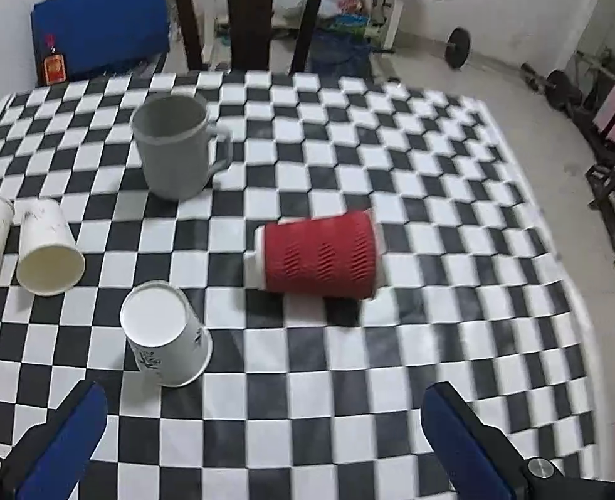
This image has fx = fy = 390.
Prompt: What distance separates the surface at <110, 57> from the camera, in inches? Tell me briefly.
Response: In this image, the depth of the surface at <110, 57> is roughly 41.0 in.

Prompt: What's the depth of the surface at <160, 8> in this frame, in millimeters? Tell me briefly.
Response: The distance from the camera to the surface at <160, 8> is 1013 mm.

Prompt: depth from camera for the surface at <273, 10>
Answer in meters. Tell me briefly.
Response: The camera sees the surface at <273, 10> at a depth of 1.909 m.

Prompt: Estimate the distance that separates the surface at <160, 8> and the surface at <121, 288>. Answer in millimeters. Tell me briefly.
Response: Between the surface at <160, 8> and the surface at <121, 288>, the distance is 1081 mm.

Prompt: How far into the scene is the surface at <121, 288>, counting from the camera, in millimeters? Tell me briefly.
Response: Measured from the camera, the surface at <121, 288> is 373 mm away.

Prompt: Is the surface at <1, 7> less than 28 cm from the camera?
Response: No.

